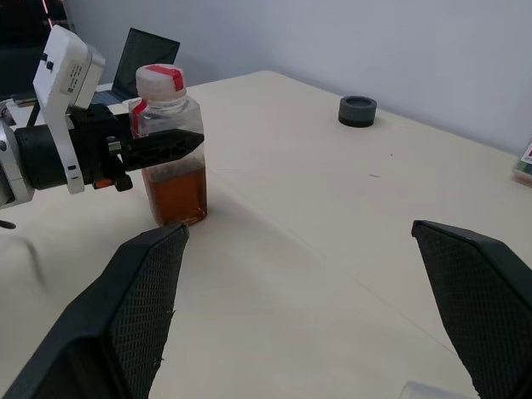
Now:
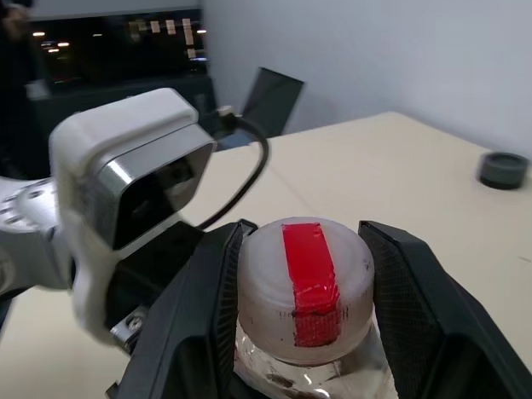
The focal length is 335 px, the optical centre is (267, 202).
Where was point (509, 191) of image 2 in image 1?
[363, 128]
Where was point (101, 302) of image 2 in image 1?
moved
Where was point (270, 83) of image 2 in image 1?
[144, 44]
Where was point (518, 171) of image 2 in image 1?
[369, 110]
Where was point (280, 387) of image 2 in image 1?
moved
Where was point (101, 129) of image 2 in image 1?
moved
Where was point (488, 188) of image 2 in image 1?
[346, 127]
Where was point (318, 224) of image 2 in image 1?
moved
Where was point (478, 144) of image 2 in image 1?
[340, 94]
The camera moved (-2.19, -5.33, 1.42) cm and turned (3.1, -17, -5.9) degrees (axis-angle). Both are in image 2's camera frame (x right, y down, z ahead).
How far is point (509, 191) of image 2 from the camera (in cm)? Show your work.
Match in image 1: (363, 128)
Lens distortion: small
Corrected for the turn = (363, 128) rotated by (-3.1, 17, 5.9) degrees = (490, 155)
Shift in y = 155 - 191 = -36 px
Pixels from centre = 155 - 202 = -47 px
Depth = (focal length * move down - pixels from centre * move ahead) / shift = (335 * (-5.33) - (-47) * 1.42) / (-36) = (-1785.55 - (-66.74)) / (-36) = -1718.81 / (-36) = 47.7 cm
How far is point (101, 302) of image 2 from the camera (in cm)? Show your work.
Match in image 1: it moved, so can't triangulate
Depth by eye ≈ 12.9 cm
